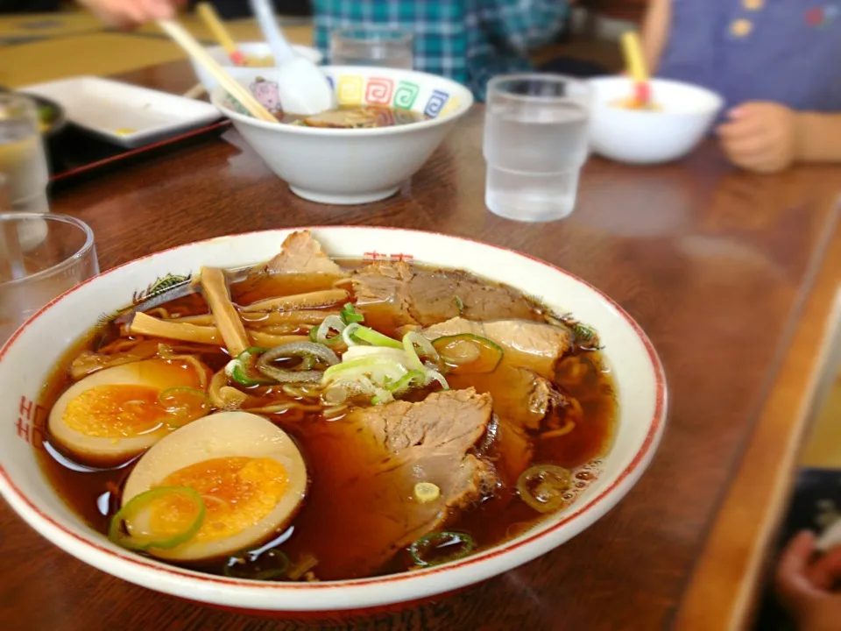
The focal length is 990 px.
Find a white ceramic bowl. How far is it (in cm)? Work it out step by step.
Pixel: (354, 148)
Endpoints: (254, 150), (471, 104)
Span in pixels = sqrt((471 - 254)^2 + (150 - 104)^2) = 222 px
True span: about 15.9 cm
Depth = focal length * true span / span in pixels = 990 * 15.9 / 222 = 70.9 cm
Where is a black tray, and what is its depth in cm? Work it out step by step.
Pixel: (110, 157)
Endpoints: (51, 162), (229, 125)
Span in pixels = sqrt((229 - 51)^2 + (162 - 125)^2) = 182 px
True span: about 14.6 cm
Depth = focal length * true span / span in pixels = 990 * 14.6 / 182 = 79.4 cm
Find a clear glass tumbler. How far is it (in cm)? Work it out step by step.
Pixel: (534, 145)
Endpoints: (526, 221), (543, 75)
Span in pixels = sqrt((543 - 526)^2 + (221 - 75)^2) = 147 px
True span: about 11.1 cm
Depth = focal length * true span / span in pixels = 990 * 11.1 / 147 = 74.8 cm
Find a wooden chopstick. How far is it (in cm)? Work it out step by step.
Pixel: (215, 69)
Endpoints: (159, 20), (276, 122)
Span in pixels = sqrt((276 - 159)^2 + (122 - 20)^2) = 155 px
True span: about 11.5 cm
Depth = focal length * true span / span in pixels = 990 * 11.5 / 155 = 73.5 cm
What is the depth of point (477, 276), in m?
0.587
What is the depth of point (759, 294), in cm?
66.0
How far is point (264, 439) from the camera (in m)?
0.472
